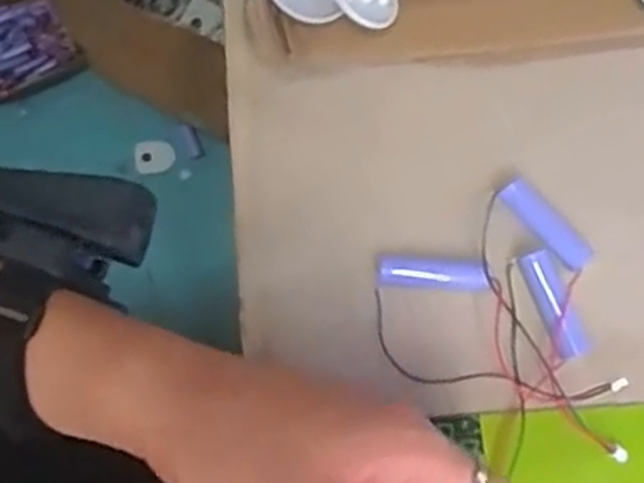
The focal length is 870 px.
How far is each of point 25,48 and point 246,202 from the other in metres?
0.92

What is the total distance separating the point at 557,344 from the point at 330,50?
0.560 feet

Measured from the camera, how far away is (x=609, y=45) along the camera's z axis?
0.43 metres

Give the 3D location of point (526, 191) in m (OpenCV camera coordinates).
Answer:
(0.092, -0.023, 0.406)

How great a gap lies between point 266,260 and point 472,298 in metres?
0.10

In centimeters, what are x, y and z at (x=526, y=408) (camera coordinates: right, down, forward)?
(8.9, 7.3, 39.7)

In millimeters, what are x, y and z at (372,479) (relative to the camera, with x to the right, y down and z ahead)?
(15, 74, 276)

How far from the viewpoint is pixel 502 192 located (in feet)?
1.33

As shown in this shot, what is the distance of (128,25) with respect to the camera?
4.084 ft

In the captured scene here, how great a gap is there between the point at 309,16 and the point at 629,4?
0.15 m

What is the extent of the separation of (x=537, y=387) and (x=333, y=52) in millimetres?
181

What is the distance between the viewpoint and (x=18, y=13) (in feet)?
4.00

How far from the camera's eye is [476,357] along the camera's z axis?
400 millimetres

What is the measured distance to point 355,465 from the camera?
27.2 cm

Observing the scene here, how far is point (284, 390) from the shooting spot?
0.28 m

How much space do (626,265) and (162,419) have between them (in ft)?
0.78

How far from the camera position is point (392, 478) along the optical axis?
0.28 m

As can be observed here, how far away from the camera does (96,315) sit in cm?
30.8
